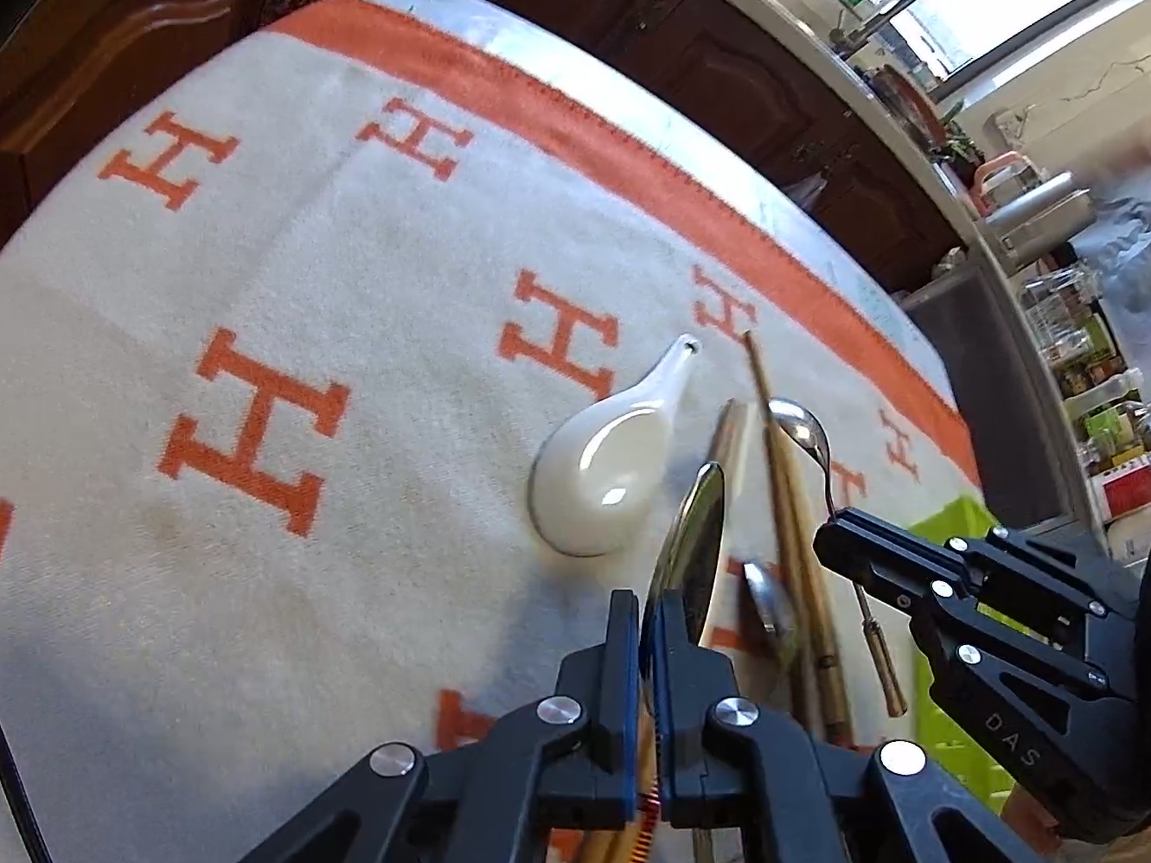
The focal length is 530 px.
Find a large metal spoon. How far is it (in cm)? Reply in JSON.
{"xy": [802, 427], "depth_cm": 26.3}
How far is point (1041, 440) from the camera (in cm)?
66.0
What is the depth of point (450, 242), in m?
0.17
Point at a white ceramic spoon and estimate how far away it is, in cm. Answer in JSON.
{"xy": [596, 474], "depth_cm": 15.9}
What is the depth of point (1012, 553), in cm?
16.6
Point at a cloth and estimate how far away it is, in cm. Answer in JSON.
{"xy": [259, 380], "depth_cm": 11.7}
